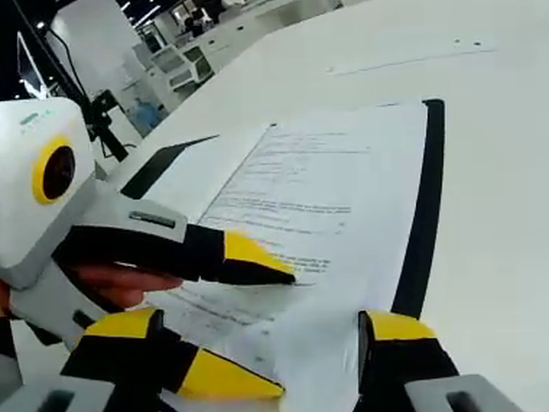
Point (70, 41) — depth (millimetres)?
3174 mm.
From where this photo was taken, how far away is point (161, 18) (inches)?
Its depth is about 177.3 in.
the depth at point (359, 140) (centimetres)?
About 25.6 cm from the camera.
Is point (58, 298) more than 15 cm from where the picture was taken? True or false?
False
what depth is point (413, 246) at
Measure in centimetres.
Estimated at 16.5 cm.
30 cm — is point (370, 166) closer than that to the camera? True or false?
True
